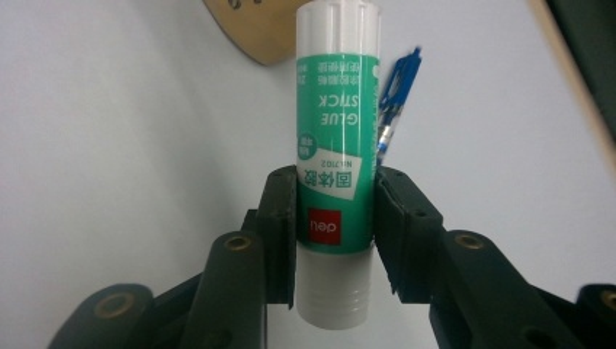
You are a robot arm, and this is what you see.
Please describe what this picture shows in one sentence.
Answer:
A black two-fingered gripper holds a green and white glue stick above a pale surface, on which a blue pen and part of a tan object with holes can be seen.
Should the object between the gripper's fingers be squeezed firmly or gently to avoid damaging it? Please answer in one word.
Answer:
Gently
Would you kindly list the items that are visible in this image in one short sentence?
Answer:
The visible items are a glue stick, a blue pen, a tan object with holes and the black gripper fingers.
what's the real distance the glue stick @ column 336, row 146 to the spot at pixel column 369, row 214
Answer:
22 mm.
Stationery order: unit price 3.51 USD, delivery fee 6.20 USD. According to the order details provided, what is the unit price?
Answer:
The unit price is 3.51 USD.
Looking at this photo, what's the depth of the glue stick @ column 336, row 146?
Answer:
77 mm.
